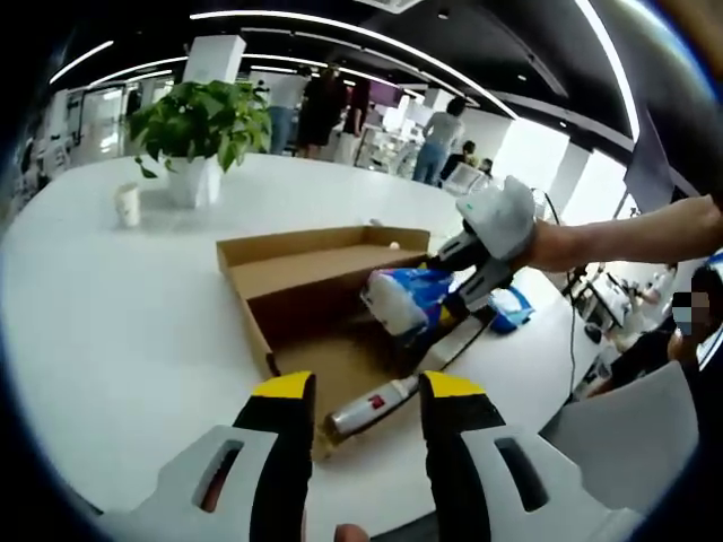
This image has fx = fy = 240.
If the pack at x=406, y=299 were turned to face the potted plant at x=194, y=124, would it be facing to the left or right in the photo? Answer: left
If the potted plant at x=194, y=124 were moved halfway toward the pack at x=406, y=299, would it then be right of the pack at x=406, y=299 in the camera's view? Answer: no
